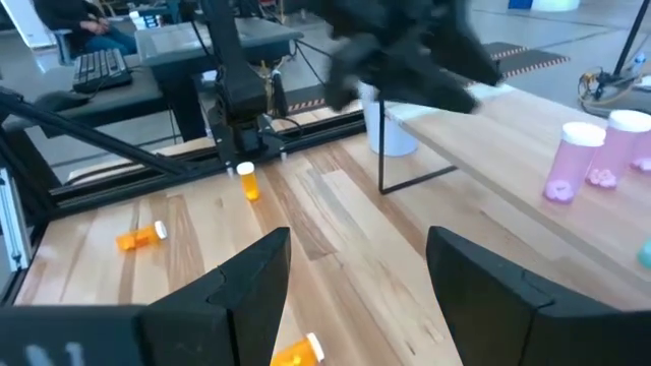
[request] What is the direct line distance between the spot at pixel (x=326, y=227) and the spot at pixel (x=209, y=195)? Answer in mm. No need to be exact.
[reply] 232 mm
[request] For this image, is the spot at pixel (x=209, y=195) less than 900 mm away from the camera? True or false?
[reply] True
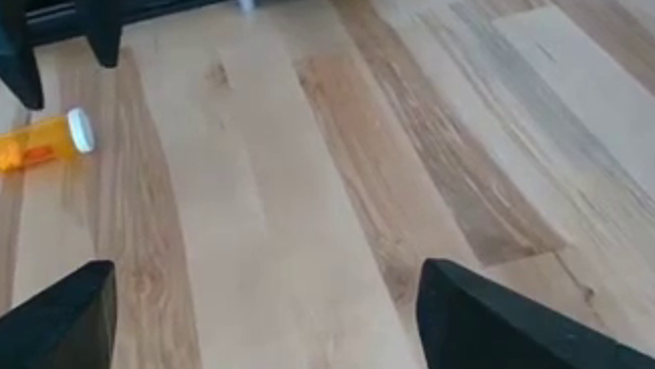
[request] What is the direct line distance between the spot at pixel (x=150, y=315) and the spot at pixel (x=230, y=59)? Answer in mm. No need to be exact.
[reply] 208 mm
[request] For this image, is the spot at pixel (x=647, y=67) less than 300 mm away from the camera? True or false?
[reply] False
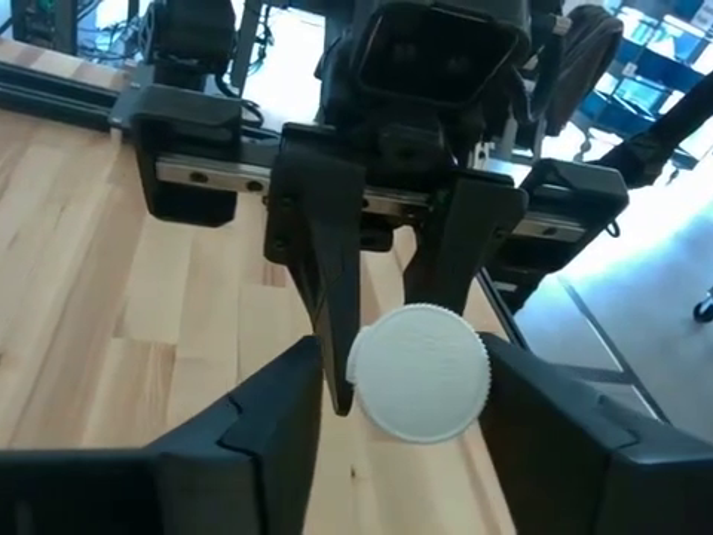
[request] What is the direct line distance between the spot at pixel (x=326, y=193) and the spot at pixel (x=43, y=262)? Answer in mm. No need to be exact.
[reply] 304 mm
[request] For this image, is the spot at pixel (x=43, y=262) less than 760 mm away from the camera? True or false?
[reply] True
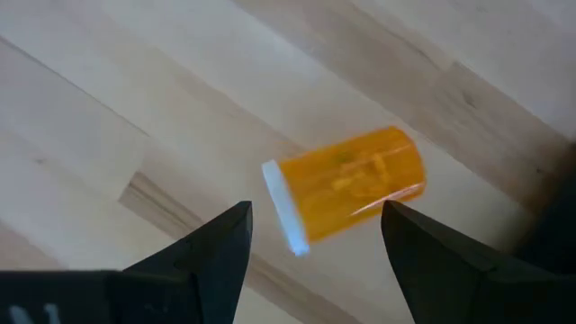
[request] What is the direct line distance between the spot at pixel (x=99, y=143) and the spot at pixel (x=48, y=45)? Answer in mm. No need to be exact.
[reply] 59 mm
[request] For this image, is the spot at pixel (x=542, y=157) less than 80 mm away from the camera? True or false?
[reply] False
